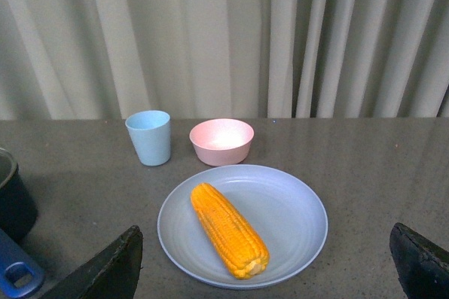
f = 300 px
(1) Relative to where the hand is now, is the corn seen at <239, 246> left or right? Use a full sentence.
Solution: The side of the gripper that the corn seen at <239, 246> is on is the left.
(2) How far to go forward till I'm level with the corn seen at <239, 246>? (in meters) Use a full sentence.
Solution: Ignoring sideways offset, the corn seen at <239, 246> is ahead of the fingertips along the approach axis by 0.169 meters.
